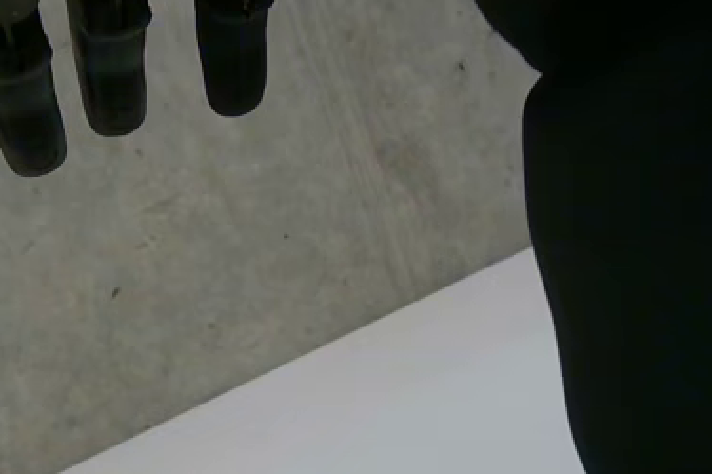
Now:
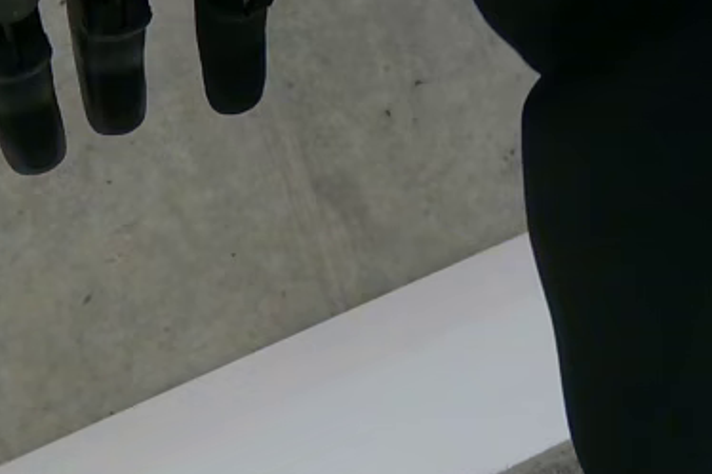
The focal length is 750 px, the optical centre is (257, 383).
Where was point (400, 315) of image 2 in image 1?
[490, 300]
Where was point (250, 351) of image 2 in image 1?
[307, 349]
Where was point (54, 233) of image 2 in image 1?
[75, 213]
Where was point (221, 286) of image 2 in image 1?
[272, 274]
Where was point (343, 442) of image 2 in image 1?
[466, 456]
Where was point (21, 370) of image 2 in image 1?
[40, 378]
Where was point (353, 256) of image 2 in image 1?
[423, 235]
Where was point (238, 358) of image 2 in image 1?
[294, 359]
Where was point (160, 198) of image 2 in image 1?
[200, 171]
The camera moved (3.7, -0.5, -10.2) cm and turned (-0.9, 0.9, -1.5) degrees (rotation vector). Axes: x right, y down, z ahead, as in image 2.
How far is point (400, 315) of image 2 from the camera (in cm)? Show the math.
In image 1: (490, 300)
Lens distortion: small
Corrected for the turn = (490, 300) rotated by (0.9, -0.9, 1.5) degrees = (480, 294)
Parallax in x = 480 - 400 = 80 px
Pixels from centre = 480 - 257 = 223 px
Depth = (focal length * move right - pixels from centre * move ahead) / parallax = (750 * 3.7 - 223 * (-10.2)) / 80 = (2775 - (-2274.6)) / 80 = 5049.6 / 80 = 63.1 cm
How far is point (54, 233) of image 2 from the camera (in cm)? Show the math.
In image 1: (75, 213)
Lens distortion: small
Corrected for the turn = (75, 213) rotated by (0.9, -0.9, 1.5) degrees = (66, 195)
Parallax in y = 195 - 233 = -38 px
Pixels from centre = 195 - 383 = -188 px
Depth = (focal length * move down - pixels from centre * move ahead) / parallax = (750 * (-0.5) - (-188) * (-10.2)) / (-38) = (-375 - 1917.6) / (-38) = -2292.6 / (-38) = 60.3 cm
